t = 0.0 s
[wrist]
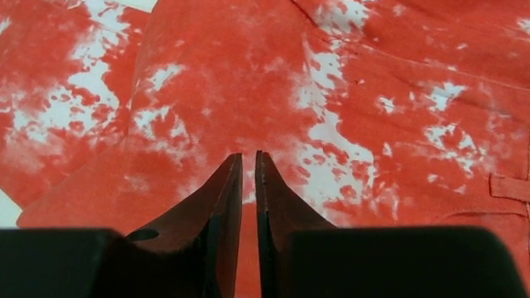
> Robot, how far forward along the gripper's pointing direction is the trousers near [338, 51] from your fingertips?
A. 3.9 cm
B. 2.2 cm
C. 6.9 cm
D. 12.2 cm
D
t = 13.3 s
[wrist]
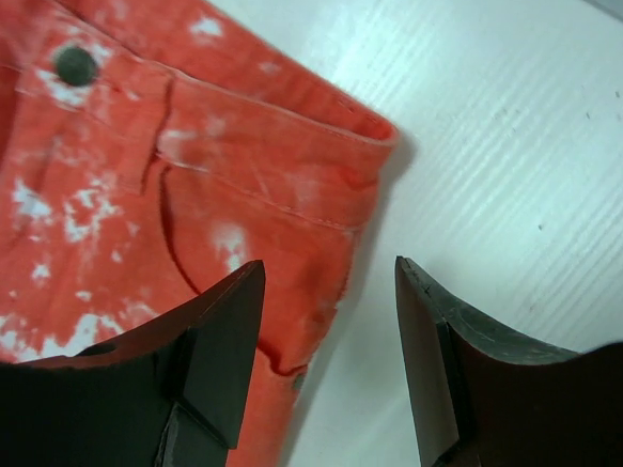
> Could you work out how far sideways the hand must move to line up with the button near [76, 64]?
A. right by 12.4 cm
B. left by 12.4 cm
B
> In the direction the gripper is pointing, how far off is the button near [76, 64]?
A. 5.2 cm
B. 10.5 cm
B
